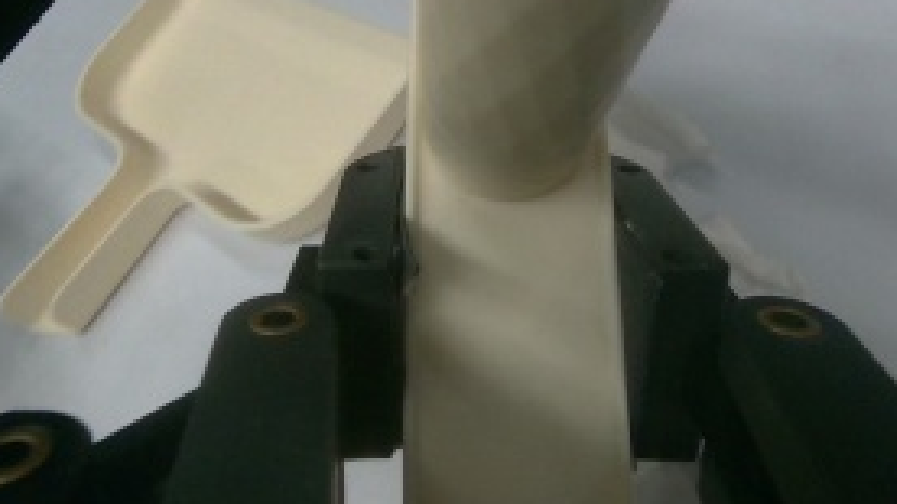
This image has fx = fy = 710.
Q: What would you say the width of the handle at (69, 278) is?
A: about 3.3 centimetres
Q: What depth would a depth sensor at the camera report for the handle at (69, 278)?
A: about 27.4 centimetres
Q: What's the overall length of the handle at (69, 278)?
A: about 7.6 centimetres
